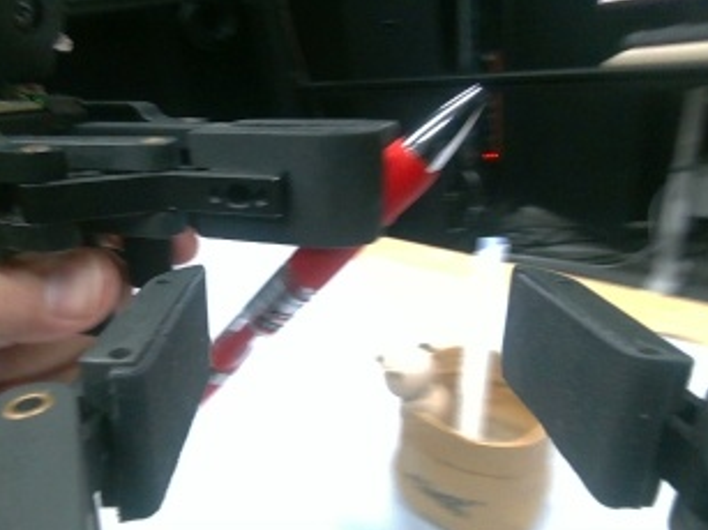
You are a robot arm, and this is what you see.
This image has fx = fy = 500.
the surface at [471, 512] observed depth	24.4 centimeters
foreground pick, the surface at [261, 399] vs the surface at [501, 86]	the surface at [261, 399]
the surface at [582, 118] distance from viewpoint	179.7 centimeters
distance from camera to the surface at [77, 226]	7.8 centimeters
the surface at [220, 104] depth (from camera)	141.0 centimeters
point-to-point distance the surface at [220, 104]–the surface at [471, 512]	137.5 centimeters
measured distance the surface at [582, 118] to the surface at [77, 226]	196.8 centimeters
